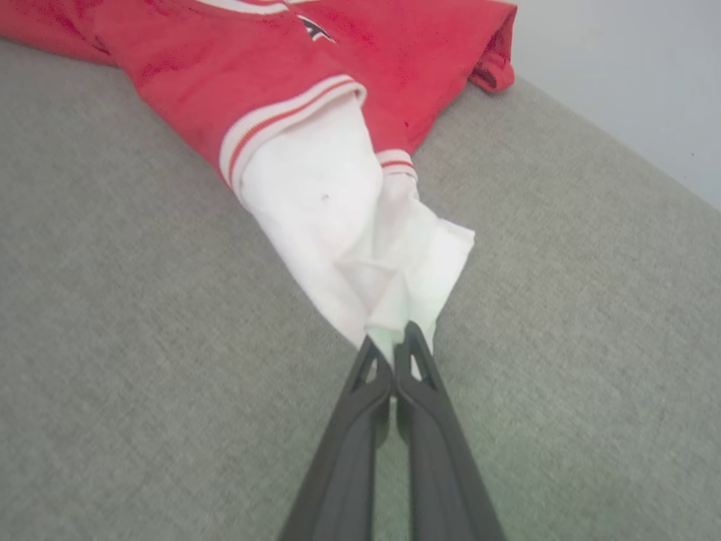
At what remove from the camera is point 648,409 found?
0.527 feet

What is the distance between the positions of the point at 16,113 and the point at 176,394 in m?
0.179

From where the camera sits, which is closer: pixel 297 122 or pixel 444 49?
pixel 297 122

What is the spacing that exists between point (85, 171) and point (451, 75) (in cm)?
21.1

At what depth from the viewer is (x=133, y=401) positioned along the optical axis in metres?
0.144

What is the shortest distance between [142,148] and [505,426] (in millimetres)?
216

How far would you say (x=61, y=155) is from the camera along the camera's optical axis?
188 mm

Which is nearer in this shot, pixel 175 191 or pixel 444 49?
pixel 175 191

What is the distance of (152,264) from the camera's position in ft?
0.546

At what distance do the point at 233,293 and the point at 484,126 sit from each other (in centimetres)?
18.8

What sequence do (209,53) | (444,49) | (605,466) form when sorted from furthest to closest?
(444,49), (209,53), (605,466)

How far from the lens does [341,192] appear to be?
14.6 cm

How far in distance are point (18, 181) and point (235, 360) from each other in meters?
0.140

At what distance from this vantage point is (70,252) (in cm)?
16.7

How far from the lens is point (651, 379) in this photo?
16.8 centimetres

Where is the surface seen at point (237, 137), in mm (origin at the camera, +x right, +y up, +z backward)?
(-47, 50, -144)

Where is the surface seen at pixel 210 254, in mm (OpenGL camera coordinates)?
(-66, 7, -170)

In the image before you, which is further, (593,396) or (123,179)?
(123,179)

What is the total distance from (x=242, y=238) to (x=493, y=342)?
12.4 centimetres

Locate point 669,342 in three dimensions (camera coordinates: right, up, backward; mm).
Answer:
(161, -38, -181)

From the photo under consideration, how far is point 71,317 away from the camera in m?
0.156

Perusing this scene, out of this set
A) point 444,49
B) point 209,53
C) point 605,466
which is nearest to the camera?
point 605,466

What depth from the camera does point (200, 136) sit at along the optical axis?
16.1 centimetres
